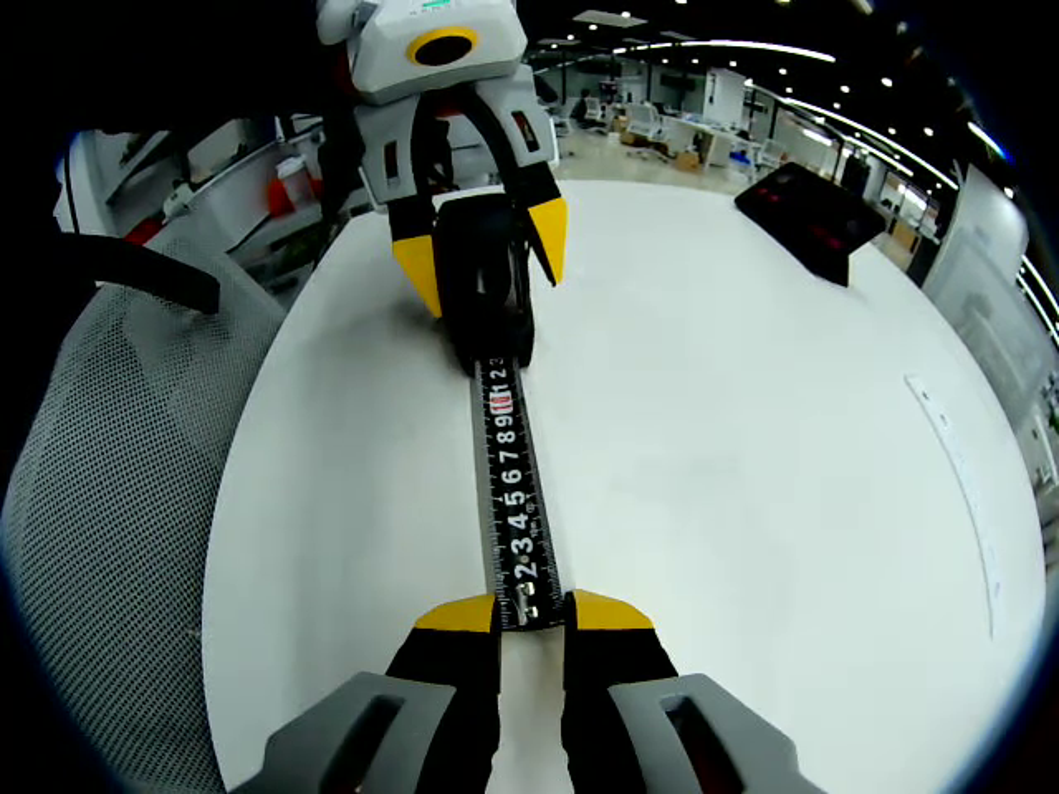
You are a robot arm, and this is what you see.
<question>Do you know how wide the tape measure is? Tell me briefly.</question>
<answer>roughly 2.4 cm</answer>
<question>the depth at the tape measure? Tell me briefly.</question>
<answer>Roughly 11.4 cm.</answer>
